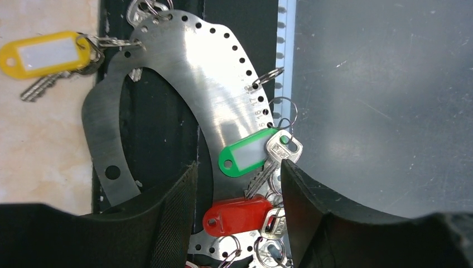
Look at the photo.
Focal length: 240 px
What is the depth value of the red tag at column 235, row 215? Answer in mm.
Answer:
162 millimetres
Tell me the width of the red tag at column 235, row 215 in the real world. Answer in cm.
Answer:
2.3 centimetres
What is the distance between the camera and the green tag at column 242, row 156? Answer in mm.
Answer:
164 millimetres
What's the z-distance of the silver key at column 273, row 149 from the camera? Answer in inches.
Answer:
6.6 inches
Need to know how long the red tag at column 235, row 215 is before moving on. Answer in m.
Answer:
0.046 metres
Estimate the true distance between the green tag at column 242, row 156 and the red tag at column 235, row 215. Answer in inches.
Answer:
1.6 inches
